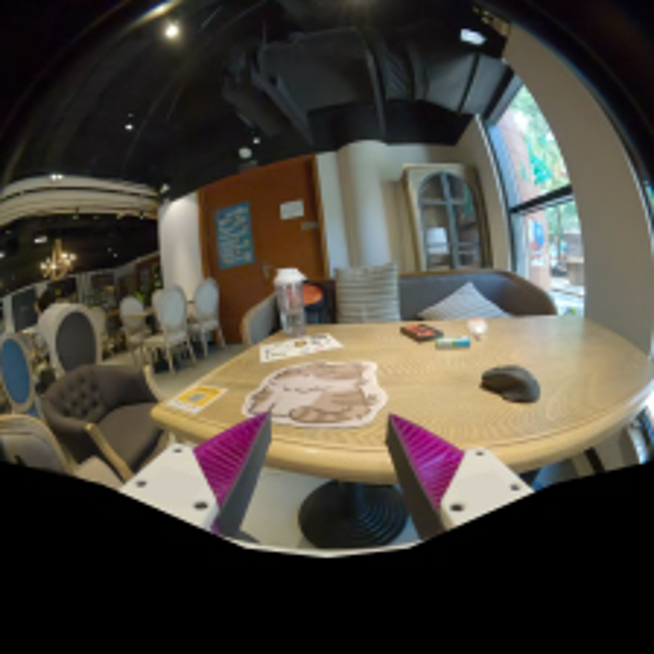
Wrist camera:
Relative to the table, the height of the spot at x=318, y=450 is 0.000m.
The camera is 0.219m above the table.
